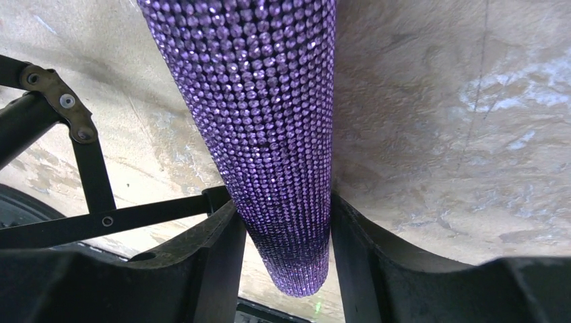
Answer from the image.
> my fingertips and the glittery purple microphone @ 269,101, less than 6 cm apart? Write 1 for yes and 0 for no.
0
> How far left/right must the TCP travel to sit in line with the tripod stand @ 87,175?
left: 8.4 cm
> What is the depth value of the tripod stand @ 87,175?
12.3 cm
